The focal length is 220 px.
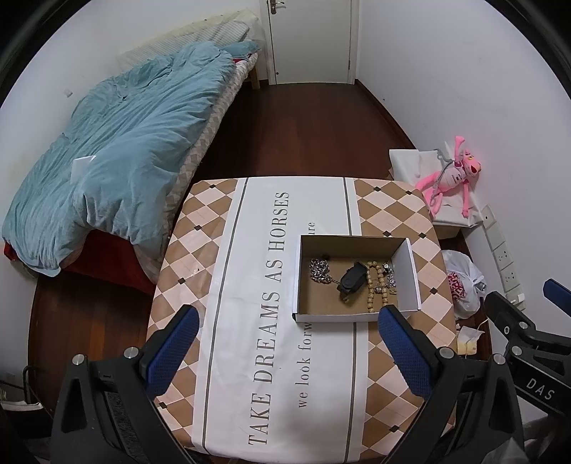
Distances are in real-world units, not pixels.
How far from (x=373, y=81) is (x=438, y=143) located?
1101 mm

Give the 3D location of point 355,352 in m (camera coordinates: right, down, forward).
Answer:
(0.105, 0.168, 0.296)

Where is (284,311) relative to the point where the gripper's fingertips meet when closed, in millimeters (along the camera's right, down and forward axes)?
(-3, 75, 207)

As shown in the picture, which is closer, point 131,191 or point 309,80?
point 131,191

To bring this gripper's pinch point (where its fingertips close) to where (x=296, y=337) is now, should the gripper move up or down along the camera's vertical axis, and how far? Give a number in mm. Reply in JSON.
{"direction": "down", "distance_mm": 111}

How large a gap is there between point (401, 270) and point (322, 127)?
1.365 m

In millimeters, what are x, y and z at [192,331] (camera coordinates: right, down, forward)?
(-48, 45, 98)

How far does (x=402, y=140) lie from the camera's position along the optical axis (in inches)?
49.47

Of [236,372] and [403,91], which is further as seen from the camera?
[403,91]

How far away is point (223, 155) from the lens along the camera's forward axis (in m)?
1.281

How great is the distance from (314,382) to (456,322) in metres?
0.761

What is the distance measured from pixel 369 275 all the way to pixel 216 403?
1.081ft

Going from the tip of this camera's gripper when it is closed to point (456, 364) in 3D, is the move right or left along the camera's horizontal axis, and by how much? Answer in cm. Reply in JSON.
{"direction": "right", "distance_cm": 6.4}

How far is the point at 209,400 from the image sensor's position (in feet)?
0.866

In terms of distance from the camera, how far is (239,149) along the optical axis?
129.9 centimetres

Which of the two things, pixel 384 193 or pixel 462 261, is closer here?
pixel 384 193

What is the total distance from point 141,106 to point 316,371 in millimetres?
1062

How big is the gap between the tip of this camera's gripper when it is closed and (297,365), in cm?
22.1

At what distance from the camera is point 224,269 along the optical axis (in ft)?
1.250

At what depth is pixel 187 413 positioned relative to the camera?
249 millimetres

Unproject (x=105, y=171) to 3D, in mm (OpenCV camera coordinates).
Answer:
(-400, -156, 339)

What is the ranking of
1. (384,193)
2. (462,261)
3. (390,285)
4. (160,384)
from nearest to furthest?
(160,384), (390,285), (384,193), (462,261)

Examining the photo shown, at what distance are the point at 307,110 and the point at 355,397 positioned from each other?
1.827 m

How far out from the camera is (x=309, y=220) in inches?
16.72

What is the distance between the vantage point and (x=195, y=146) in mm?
602

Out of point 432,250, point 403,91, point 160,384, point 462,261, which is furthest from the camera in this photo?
point 403,91

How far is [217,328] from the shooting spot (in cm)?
32.7
